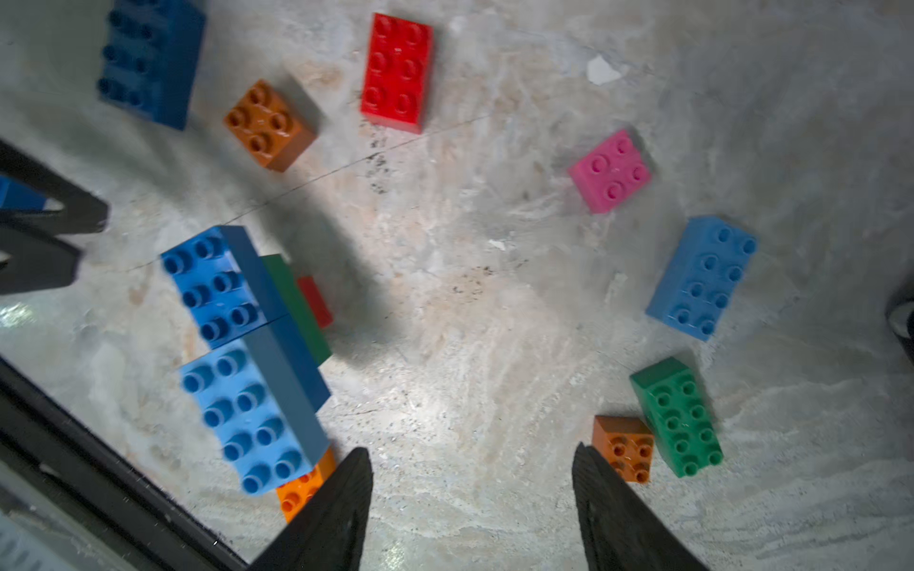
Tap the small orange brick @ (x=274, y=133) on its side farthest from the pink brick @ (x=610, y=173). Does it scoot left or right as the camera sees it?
right

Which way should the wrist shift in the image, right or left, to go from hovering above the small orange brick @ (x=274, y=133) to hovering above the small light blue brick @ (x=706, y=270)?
right

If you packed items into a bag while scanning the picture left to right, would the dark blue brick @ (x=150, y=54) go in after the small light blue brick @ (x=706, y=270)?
no

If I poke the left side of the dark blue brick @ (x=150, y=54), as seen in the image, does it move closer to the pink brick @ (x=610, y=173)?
yes

